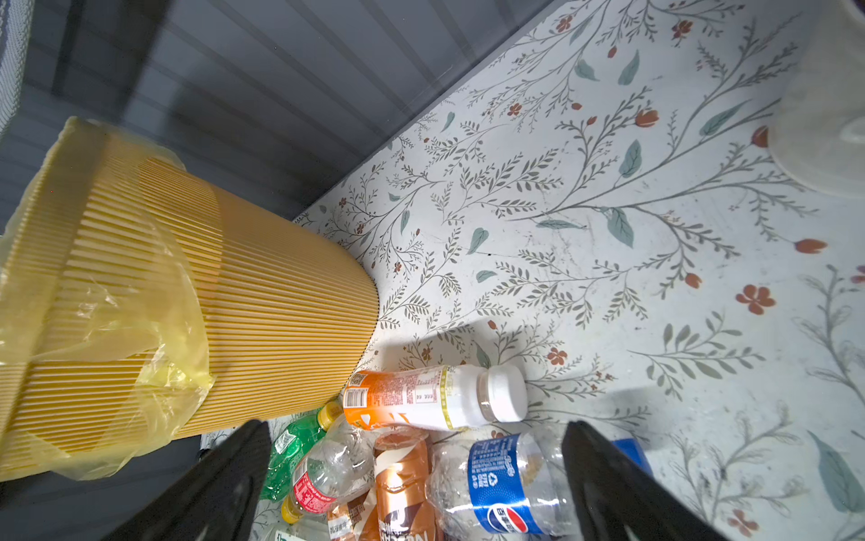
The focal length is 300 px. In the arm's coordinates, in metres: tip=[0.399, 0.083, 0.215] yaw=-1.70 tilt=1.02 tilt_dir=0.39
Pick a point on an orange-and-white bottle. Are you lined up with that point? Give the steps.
Orange-and-white bottle: pixel (422, 397)
Spot straight below the gripper: (571, 406)
Error right in the image: about -0.107 m
Error up in the image: about 0.006 m
Image right, in the arm's axes = (cos(yaw), sin(yaw)) = (cos(-1.70), sin(-1.70)) = (-0.129, -0.992)
Image up, in the arm's axes = (-sin(yaw), cos(yaw)) = (0.992, -0.129)
Move = error right * image right + error up * image up = -0.107 * (-0.129, -0.992) + 0.006 * (0.992, -0.129) = (0.020, 0.105) m
New position = tip + move = (0.399, 0.083) + (0.020, 0.105) = (0.419, 0.188) m
Length of the move = sqrt(0.020^2 + 0.105^2) = 0.107 m
Lined up (within 0.02 m)? 0.107 >= 0.02, so no
